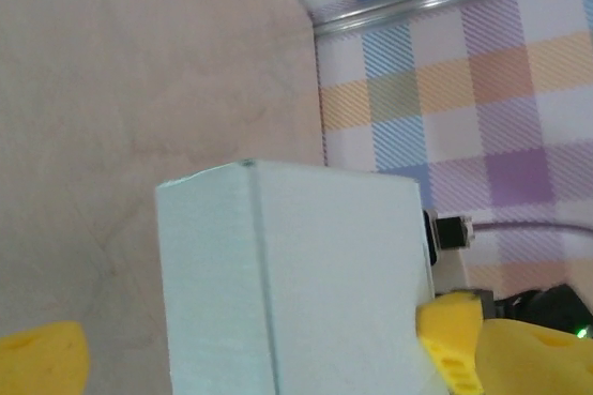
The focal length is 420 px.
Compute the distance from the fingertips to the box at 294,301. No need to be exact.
Approximately 3 cm.
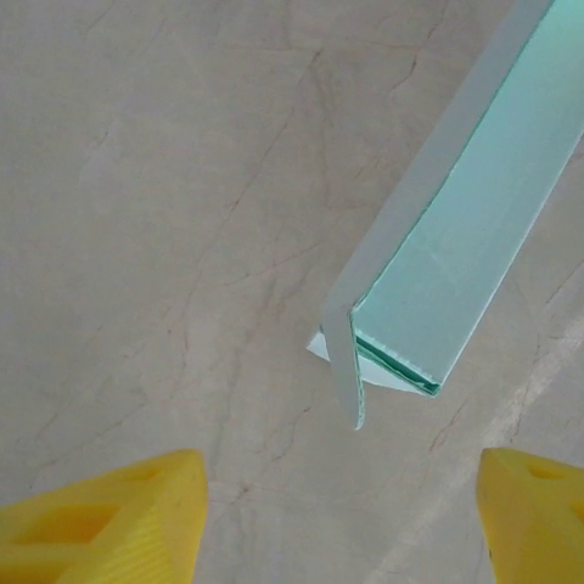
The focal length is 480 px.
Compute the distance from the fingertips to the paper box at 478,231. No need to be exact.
Approximately 9 cm.
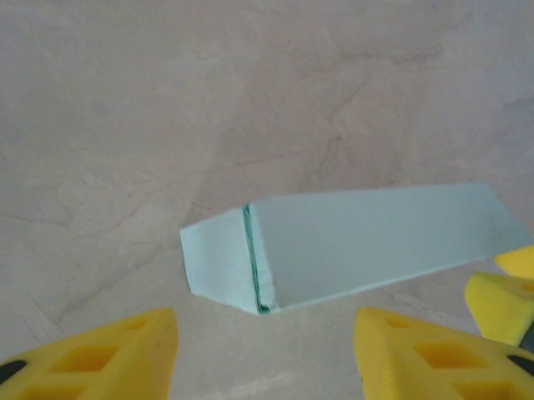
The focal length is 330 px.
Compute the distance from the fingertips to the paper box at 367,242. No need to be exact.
Approximately 6 cm.
